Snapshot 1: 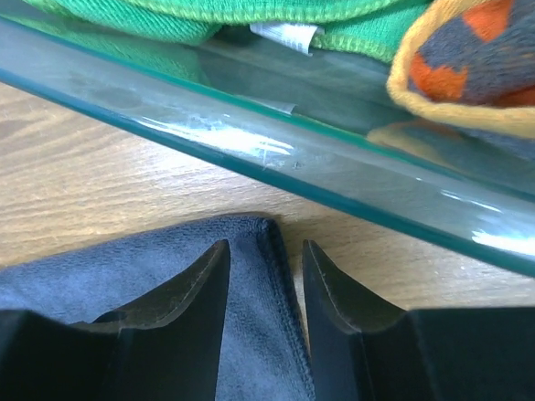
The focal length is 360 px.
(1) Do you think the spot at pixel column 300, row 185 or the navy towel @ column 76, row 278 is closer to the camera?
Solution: spot at pixel column 300, row 185
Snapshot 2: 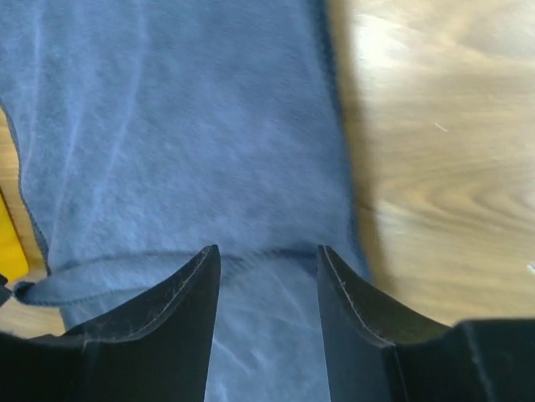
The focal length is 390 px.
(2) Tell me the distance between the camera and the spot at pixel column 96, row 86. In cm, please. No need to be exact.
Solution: 27
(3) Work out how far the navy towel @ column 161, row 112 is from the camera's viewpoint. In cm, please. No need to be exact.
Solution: 25
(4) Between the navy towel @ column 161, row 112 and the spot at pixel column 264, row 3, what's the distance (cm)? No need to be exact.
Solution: 9
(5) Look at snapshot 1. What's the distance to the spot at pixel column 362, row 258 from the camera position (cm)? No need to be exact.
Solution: 16
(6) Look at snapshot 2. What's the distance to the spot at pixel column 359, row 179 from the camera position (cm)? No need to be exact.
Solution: 20
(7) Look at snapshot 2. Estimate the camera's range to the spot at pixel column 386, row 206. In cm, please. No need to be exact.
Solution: 19
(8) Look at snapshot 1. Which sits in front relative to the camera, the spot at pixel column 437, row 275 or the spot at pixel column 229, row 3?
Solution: spot at pixel column 229, row 3
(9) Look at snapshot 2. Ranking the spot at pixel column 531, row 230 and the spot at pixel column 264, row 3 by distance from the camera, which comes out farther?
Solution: spot at pixel column 264, row 3
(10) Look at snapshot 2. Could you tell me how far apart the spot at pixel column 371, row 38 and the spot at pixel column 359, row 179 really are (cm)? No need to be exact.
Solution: 7
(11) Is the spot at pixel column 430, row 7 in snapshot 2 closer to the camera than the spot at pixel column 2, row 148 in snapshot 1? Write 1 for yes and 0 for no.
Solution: 1
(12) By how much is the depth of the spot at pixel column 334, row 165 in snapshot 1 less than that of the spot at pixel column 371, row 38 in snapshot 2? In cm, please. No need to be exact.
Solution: 11
